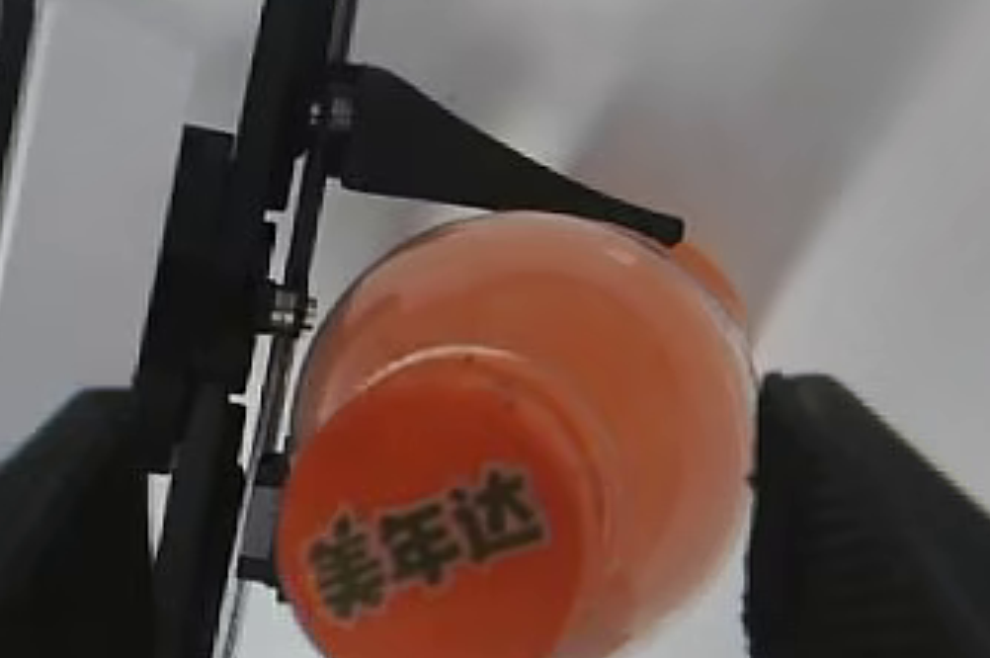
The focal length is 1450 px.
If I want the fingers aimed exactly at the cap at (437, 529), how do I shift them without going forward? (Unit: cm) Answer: left by 0.2, then down by 0.8
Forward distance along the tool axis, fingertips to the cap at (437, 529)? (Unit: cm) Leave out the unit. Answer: 0.6
